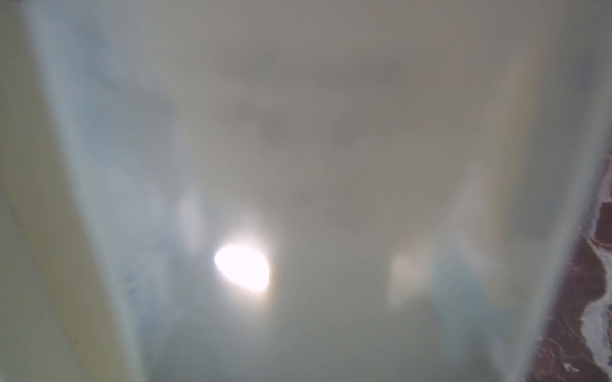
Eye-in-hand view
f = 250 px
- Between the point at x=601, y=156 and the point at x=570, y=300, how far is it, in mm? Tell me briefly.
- The straight-line distance between the point at x=570, y=300 and the point at x=601, y=156 is 68 millimetres.
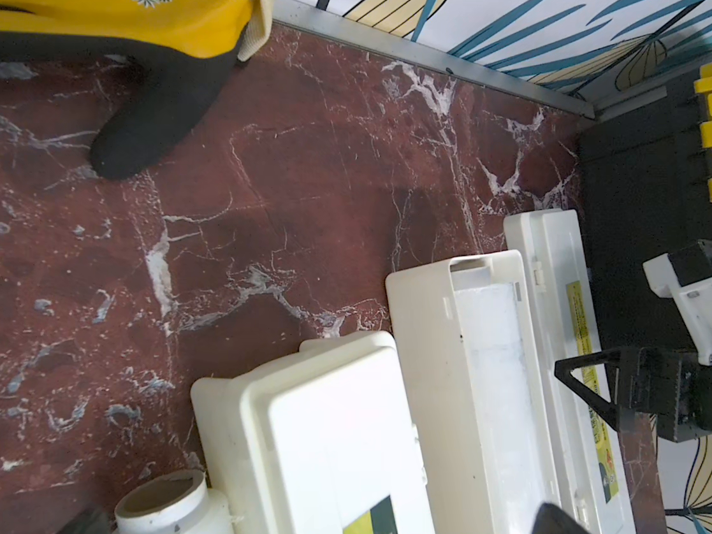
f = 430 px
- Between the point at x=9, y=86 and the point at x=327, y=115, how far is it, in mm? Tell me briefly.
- The straight-line distance between the point at x=327, y=115 and the point at x=9, y=86 is 195 millimetres.
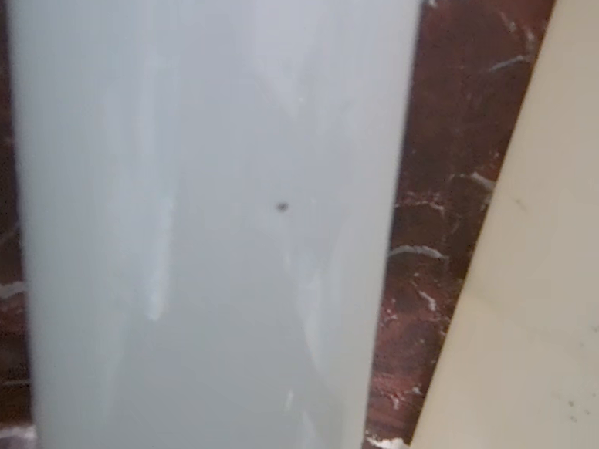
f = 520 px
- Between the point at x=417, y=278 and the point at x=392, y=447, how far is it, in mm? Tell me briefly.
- The straight-line distance between the point at x=392, y=447 and the point at x=417, y=278 is 46 millimetres.
